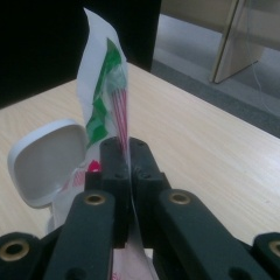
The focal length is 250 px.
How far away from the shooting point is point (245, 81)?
1.859 metres

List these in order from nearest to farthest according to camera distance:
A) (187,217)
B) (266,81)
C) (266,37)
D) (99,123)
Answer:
1. (187,217)
2. (99,123)
3. (266,37)
4. (266,81)

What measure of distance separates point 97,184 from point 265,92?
1.888m

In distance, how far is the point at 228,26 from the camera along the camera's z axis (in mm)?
1561

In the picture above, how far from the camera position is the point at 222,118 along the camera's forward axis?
1.682ft

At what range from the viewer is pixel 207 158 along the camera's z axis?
43.2 cm

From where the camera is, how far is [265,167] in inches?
16.82

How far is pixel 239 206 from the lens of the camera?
37.1cm

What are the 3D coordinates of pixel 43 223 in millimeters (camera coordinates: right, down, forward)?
(-127, 111, 319)

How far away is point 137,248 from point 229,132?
43.5cm

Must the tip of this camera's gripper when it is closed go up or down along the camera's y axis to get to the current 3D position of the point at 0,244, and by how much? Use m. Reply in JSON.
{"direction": "down", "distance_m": 0.017}

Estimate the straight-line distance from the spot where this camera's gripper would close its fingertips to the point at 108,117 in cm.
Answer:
2.1

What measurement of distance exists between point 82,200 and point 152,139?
389mm

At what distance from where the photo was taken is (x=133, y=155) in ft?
0.313

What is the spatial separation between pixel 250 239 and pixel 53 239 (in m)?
0.329

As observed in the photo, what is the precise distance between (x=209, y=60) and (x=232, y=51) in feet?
1.149

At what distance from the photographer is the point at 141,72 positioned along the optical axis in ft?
2.053

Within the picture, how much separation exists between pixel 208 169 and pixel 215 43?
212.5cm

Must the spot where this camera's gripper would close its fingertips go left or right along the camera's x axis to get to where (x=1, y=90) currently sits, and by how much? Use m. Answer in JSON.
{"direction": "left", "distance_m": 0.450}

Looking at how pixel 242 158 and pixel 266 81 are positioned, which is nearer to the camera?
pixel 242 158

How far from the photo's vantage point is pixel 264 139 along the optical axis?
18.73 inches

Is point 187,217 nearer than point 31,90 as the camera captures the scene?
Yes

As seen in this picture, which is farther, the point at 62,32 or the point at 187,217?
the point at 62,32

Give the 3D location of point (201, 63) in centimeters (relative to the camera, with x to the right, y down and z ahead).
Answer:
(45.1, -58.0, 202.2)

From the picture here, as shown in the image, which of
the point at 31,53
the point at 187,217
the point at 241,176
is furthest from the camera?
the point at 31,53

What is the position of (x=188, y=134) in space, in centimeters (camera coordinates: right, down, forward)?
(8.3, -0.9, 47.0)

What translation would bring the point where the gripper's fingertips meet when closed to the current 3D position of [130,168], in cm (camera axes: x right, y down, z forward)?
(0.7, 0.3, -2.5)
